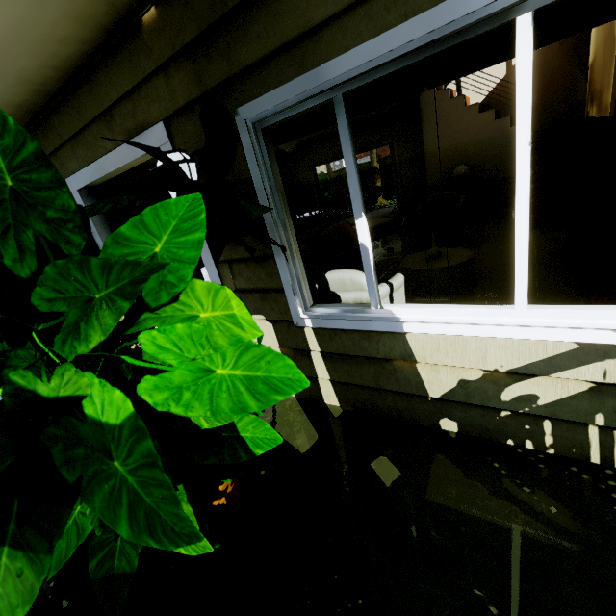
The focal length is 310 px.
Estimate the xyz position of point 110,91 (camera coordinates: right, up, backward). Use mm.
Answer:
(-1426, 1558, -2221)

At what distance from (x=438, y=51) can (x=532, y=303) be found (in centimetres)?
274

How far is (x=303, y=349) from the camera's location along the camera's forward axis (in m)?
2.36

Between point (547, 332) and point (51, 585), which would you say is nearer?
point (547, 332)

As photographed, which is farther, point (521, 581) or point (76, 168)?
point (76, 168)

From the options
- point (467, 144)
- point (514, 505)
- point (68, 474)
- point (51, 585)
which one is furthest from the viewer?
point (467, 144)

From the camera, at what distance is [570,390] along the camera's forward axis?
149 cm

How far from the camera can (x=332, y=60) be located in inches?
54.8

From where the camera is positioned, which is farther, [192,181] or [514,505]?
[514,505]

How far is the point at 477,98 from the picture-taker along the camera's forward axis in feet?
23.7

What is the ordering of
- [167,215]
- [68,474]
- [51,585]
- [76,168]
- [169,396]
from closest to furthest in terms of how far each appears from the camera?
[68,474] → [169,396] → [167,215] → [51,585] → [76,168]

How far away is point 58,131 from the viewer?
2.79m

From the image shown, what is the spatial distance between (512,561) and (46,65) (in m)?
3.90

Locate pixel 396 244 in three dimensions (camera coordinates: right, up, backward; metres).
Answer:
(1.89, 1.35, -6.60)

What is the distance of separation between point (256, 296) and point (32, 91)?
7.84 feet

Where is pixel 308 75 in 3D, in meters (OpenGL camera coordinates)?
(0.00, 1.11, -1.47)

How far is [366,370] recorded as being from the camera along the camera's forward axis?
2107 millimetres

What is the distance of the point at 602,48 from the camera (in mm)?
5086

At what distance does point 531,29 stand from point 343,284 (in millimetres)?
1757

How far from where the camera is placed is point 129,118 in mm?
2244

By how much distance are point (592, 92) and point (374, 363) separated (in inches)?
297

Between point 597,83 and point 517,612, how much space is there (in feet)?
25.8

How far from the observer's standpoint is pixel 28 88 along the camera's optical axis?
7.70ft
